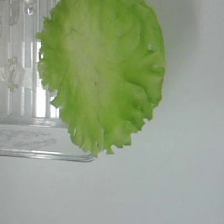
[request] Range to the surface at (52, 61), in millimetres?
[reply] About 268 mm.
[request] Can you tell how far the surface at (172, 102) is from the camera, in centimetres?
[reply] About 28.4 cm.
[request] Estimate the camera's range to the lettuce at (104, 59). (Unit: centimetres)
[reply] About 22.6 cm.
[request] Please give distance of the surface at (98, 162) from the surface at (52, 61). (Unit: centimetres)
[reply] About 8.8 cm.
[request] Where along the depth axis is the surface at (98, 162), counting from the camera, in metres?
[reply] About 0.300 m.
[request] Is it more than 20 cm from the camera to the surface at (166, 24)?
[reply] Yes.
